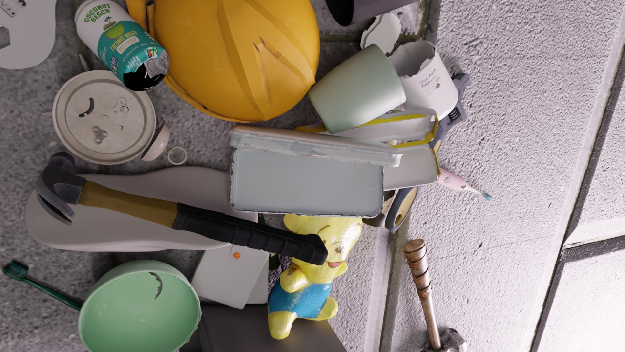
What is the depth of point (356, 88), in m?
0.540
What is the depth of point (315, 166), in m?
0.512
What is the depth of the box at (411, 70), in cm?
62.3
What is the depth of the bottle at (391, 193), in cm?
69.4
